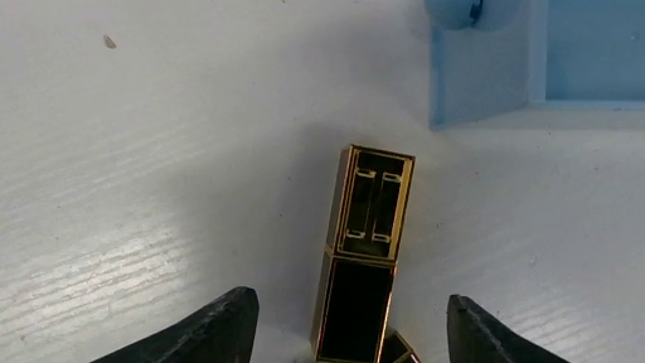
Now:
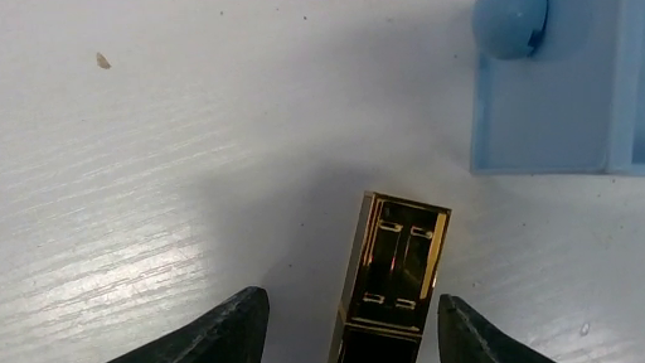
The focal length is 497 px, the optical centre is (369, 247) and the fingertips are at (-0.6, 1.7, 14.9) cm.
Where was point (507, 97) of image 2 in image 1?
[456, 62]
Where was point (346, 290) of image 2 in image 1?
[331, 231]
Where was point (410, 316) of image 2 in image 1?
[385, 248]
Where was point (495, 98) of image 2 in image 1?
[446, 64]
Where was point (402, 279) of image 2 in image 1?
[377, 217]
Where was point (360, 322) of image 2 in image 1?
[345, 254]
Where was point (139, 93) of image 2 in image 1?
[142, 70]
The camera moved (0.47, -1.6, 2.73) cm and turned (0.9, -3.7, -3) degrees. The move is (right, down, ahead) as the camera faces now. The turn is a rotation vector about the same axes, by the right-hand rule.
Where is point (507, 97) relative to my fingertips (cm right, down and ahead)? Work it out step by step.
Same point in image 1: (456, 62)
Lens distortion: small
Without the rotation = (456, 62) rotated by (-0.9, 3.7, 3) degrees = (498, 74)
Disparity in y = 74 − 97 = -23 px
Pixels from centre = 74 − 247 = -173 px
Depth = (focal length × move down − pixels from centre × move ahead) / disparity = (497 × (-1.6) − (-173) × 2.73) / (-23) = (-795.2 − (-472.29)) / (-23) = -322.91 / (-23) = 14.0 cm
Right of the camera = (x − centre x) × depth / focal length = (507 − 369) × 14.0 / 497 = 3.9 cm
Down from the camera = (y − centre y) × depth / focal length = (97 − 247) × 14.0 / 497 = -4.2 cm
Offset = (right, down, depth) − fingertips = (3.9, -4.2, 14.0) − (-0.6, 1.7, 14.9) = (4.5, -5.9, -0.9) cm
Between the fingers? no
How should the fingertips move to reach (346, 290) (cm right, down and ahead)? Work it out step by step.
Same point in image 1: (331, 231)
Lens distortion: small
Without the rotation = (331, 231) rotated by (-0.9, 3.7, 3) degrees = (364, 238)
Disparity in y = 238 − 290 = -52 px
Pixels from centre = 238 − 247 = -9 px
Depth = (focal length × move down − pixels from centre × move ahead) / disparity = (497 × (-1.6) − (-9) × 2.73) / (-52) = (-795.2 − (-24.57)) / (-52) = -770.63 / (-52) = 14.8 cm
Right of the camera = (x − centre x) × depth / focal length = (346 − 369) × 14.8 / 497 = -0.7 cm
Down from the camera = (y − centre y) × depth / focal length = (290 − 247) × 14.8 / 497 = 1.3 cm
Offset = (right, down, depth) − fingertips = (-0.7, 1.3, 14.8) − (-0.6, 1.7, 14.9) = (-0.1, -0.4, -0.1) cm
Between the fingers? yes
